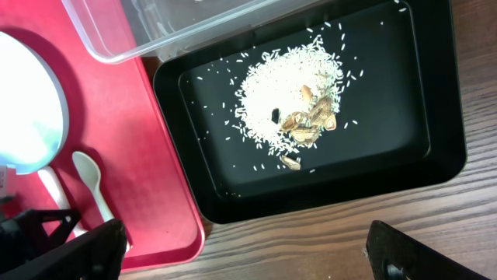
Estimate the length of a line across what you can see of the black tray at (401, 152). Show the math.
Real size ≈ 27.1 cm
Opposite edges: (170, 133), (456, 78)
Size in the image = √((456 − 170)² + (133 − 78)²) = 291 px
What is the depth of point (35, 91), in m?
0.319
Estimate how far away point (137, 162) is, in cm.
32.5
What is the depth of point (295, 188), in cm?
29.9
